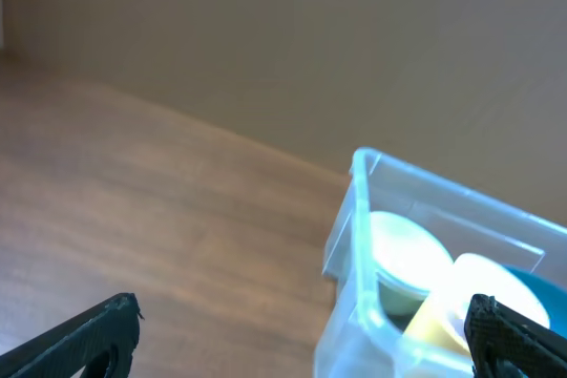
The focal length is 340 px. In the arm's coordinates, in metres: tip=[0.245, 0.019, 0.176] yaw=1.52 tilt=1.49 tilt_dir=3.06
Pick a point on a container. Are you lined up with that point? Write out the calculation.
Container: pixel (475, 224)
Where the gripper would land if lowered vertically: below the picture
Offset right in the picture ≈ 0.264 m
Offset up in the picture ≈ 0.282 m
Picture right, in the arm's axes = (cos(yaw), sin(yaw)) = (cos(1.52), sin(1.52)) = (0.051, 0.999)
Picture up, in the arm's axes = (-sin(yaw), cos(yaw)) = (-0.999, 0.051)
Move = offset right * picture right + offset up * picture up = 0.264 * (0.051, 0.999) + 0.282 * (-0.999, 0.051) = (-0.268, 0.278) m
New position = tip + move = (0.245, 0.019) + (-0.268, 0.278) = (-0.023, 0.297) m
Length of the move = sqrt((-0.268)^2 + 0.278^2) = 0.386 m
Lined up (within 0.02 m)? 0.386 >= 0.02, so no
